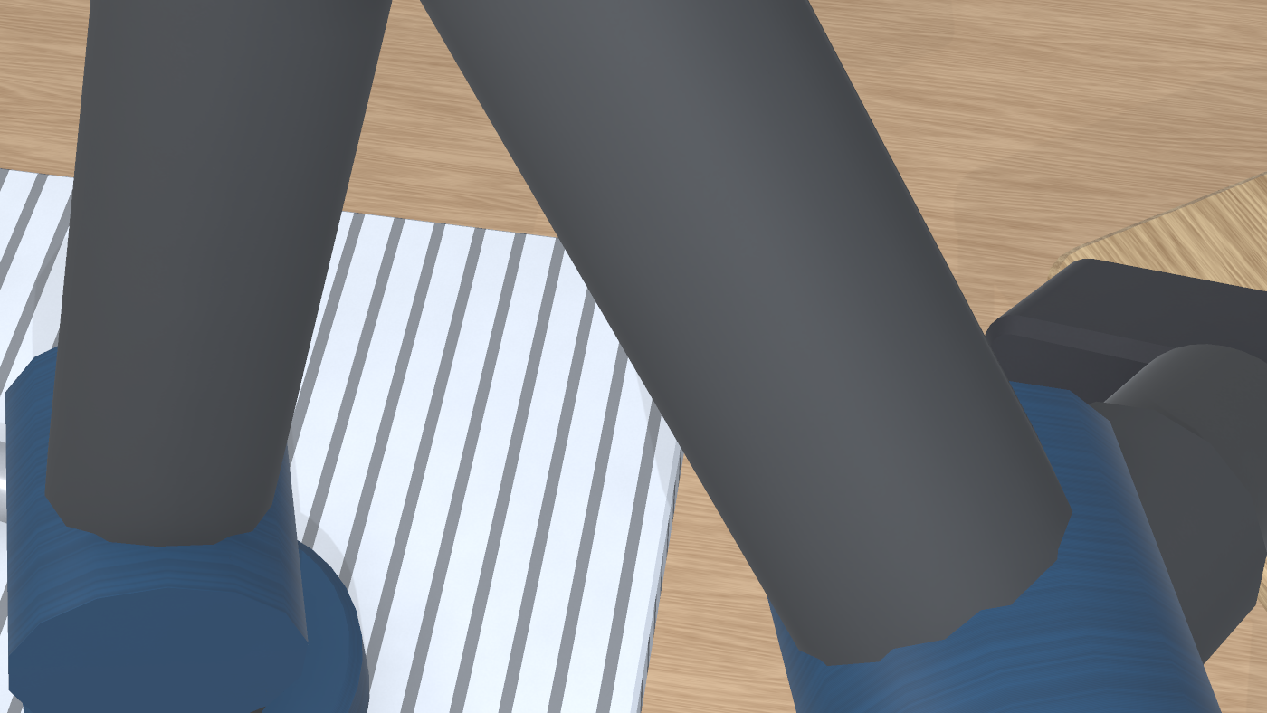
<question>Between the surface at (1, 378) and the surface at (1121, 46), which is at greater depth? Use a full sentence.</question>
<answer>Comparing how far the surface at (1, 378) and the surface at (1121, 46) are from the camera, the farther is the surface at (1121, 46).</answer>
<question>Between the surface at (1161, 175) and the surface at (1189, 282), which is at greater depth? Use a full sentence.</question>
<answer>Comparing how far the surface at (1161, 175) and the surface at (1189, 282) are from the camera, the farther is the surface at (1161, 175).</answer>
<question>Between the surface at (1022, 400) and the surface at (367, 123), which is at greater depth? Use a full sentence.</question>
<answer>Comparing how far the surface at (1022, 400) and the surface at (367, 123) are from the camera, the farther is the surface at (367, 123).</answer>
